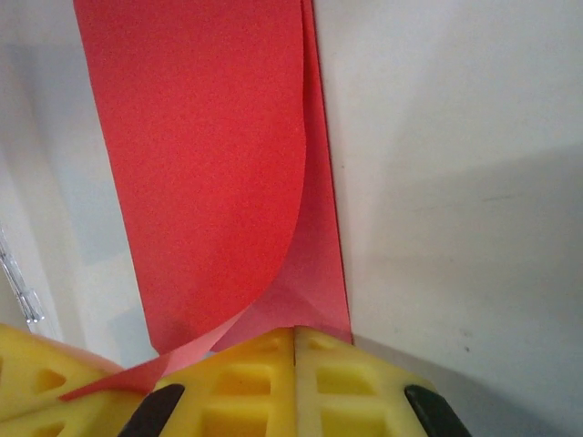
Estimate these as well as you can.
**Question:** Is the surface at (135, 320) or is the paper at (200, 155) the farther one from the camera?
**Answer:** the surface at (135, 320)

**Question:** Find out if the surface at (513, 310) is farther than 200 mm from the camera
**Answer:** no

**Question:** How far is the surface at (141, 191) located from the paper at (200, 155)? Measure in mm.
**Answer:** 47 mm

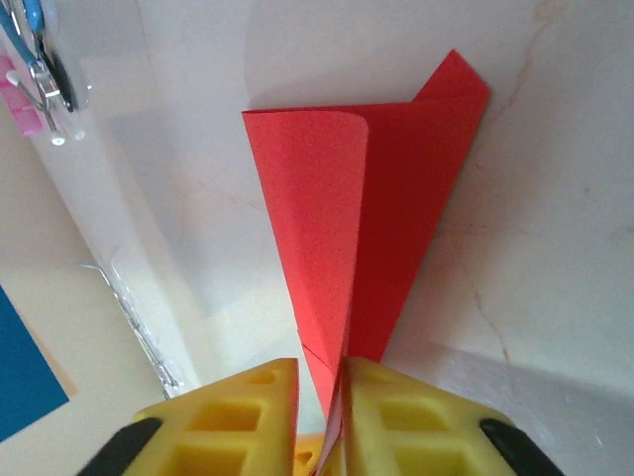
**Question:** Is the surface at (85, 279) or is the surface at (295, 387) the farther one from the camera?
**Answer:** the surface at (85, 279)

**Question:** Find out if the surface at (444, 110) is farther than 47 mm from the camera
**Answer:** yes

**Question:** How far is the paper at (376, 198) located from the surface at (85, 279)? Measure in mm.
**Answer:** 684 mm

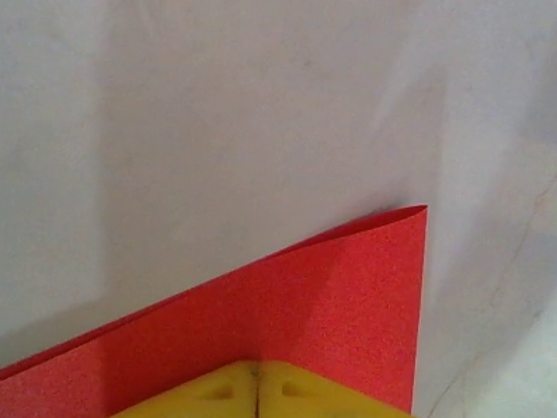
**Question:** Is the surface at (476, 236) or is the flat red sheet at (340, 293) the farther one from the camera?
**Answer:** the surface at (476, 236)

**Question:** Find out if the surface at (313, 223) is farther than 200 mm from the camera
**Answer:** no

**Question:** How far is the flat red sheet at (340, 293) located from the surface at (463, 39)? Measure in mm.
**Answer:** 53 mm

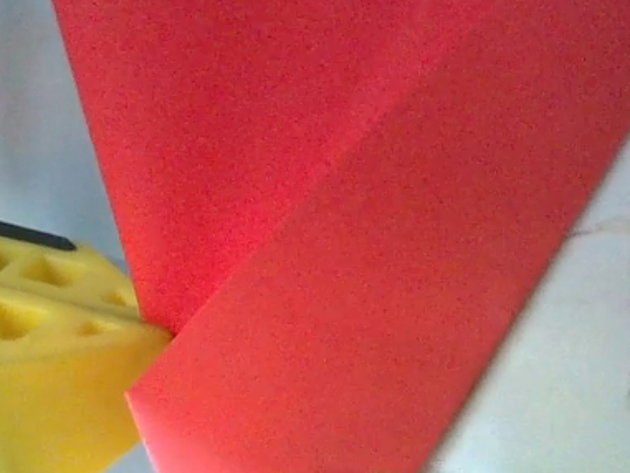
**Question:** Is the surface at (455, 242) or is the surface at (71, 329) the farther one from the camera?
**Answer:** the surface at (71, 329)

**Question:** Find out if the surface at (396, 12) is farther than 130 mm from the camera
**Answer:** no

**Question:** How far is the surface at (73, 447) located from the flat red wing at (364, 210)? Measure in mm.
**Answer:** 62 mm

